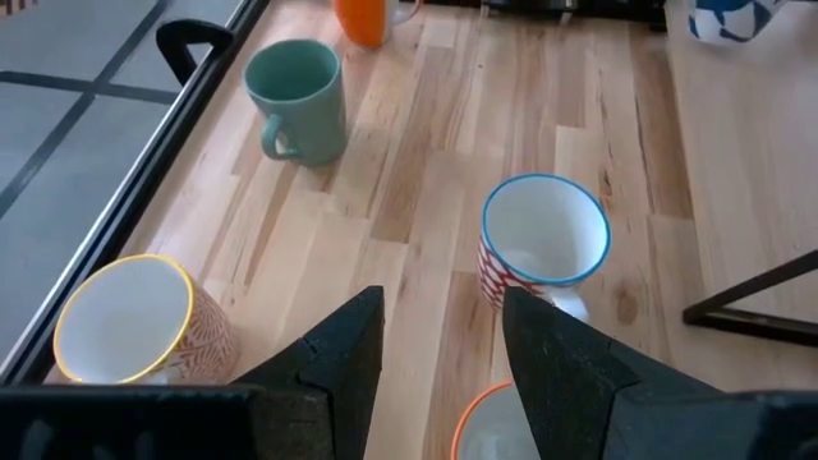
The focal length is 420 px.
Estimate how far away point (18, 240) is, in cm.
138.7
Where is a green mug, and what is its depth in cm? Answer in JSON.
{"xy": [294, 82], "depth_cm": 42.7}
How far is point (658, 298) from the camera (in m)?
0.358
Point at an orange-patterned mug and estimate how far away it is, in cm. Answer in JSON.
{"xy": [143, 332], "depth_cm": 25.6}
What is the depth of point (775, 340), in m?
0.336
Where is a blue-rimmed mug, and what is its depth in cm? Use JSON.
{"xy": [546, 229], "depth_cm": 31.2}
